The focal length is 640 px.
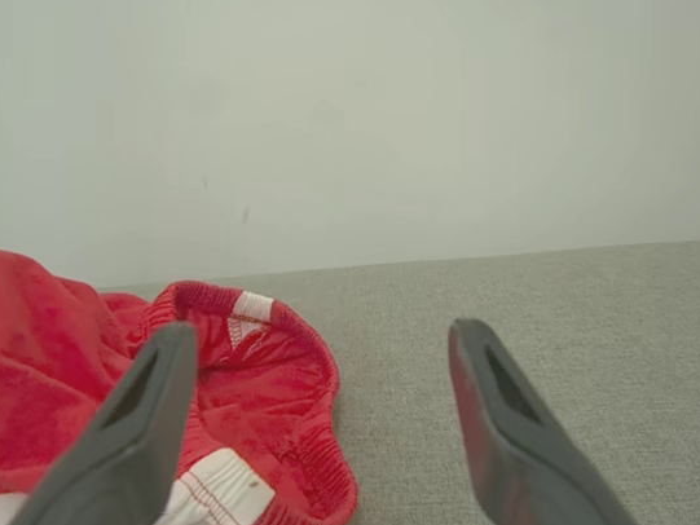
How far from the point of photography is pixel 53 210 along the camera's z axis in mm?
642

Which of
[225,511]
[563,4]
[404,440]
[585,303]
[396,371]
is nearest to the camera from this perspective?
[225,511]

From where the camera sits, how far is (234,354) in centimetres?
32.6

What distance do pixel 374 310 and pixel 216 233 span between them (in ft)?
0.991

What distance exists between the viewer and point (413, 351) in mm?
340

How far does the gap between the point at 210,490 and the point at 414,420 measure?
4.93 inches

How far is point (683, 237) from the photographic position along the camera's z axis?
0.632 m

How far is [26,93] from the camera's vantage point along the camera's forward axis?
1.983 feet

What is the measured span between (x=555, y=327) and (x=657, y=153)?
0.338 meters

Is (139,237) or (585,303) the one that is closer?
(585,303)

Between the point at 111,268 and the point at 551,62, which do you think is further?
the point at 111,268

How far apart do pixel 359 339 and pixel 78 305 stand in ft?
0.543

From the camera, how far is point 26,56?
0.593 metres

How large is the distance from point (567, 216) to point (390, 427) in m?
0.418

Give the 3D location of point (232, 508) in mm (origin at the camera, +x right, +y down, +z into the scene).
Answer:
(-35, 73, 179)

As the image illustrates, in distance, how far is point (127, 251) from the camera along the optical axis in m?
0.655

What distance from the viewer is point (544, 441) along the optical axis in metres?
0.081

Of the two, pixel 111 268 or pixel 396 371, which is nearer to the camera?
pixel 396 371

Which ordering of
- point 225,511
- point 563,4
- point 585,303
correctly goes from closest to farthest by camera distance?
point 225,511 < point 585,303 < point 563,4

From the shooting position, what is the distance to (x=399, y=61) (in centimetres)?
58.7

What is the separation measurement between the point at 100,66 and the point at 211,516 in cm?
52.4

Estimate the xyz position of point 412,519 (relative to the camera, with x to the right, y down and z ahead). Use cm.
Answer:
(2.4, 9.8, 23.2)

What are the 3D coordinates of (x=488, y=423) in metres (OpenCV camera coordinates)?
(0.019, 0.022, 0.086)
